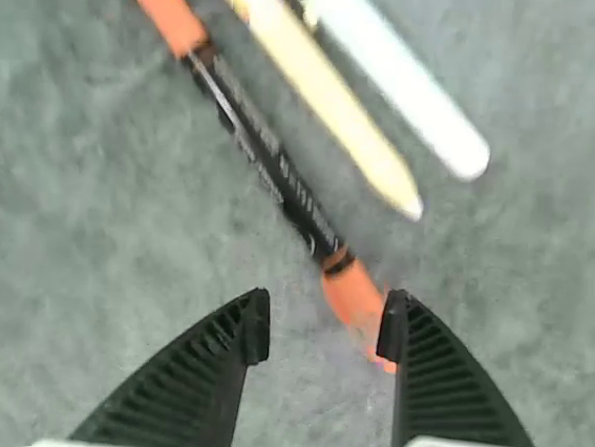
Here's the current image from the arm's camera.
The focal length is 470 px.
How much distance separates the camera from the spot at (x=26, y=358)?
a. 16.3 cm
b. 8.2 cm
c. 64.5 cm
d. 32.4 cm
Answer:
a. 16.3 cm
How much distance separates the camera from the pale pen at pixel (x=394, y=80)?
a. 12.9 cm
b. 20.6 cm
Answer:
a. 12.9 cm
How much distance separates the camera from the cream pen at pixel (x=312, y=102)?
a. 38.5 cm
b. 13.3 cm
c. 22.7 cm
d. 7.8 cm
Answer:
b. 13.3 cm
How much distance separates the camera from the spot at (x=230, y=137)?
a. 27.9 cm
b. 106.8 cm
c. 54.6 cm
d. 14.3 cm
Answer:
d. 14.3 cm
